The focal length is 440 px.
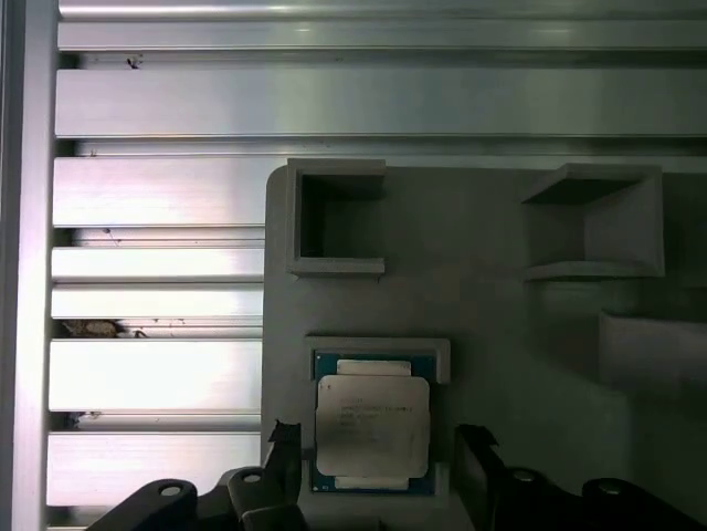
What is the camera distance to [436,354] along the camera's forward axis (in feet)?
0.56

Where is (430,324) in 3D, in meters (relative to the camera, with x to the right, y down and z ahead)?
(0.032, 0.022, 0.181)

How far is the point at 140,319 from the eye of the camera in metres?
0.19

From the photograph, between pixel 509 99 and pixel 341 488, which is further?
pixel 509 99

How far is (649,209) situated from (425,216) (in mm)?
78

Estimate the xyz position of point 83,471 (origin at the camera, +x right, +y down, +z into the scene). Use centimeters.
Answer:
(-11.5, 8.5, 18.5)

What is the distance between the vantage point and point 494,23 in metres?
0.19

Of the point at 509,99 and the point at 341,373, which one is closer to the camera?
the point at 341,373

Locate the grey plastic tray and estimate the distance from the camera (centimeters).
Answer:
(497,311), 18.1 centimeters

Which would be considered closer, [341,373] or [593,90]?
[341,373]

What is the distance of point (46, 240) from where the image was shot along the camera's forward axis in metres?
0.19

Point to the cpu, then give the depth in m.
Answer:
(372,425), 0.165 m

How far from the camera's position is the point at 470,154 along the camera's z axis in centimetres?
19.2

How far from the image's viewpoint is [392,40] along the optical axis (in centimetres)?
19.3

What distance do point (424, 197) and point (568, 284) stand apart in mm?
70

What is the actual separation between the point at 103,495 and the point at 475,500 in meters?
0.16

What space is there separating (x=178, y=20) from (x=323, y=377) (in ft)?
0.56

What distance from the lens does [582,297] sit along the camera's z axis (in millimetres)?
182

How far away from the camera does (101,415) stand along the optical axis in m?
0.19
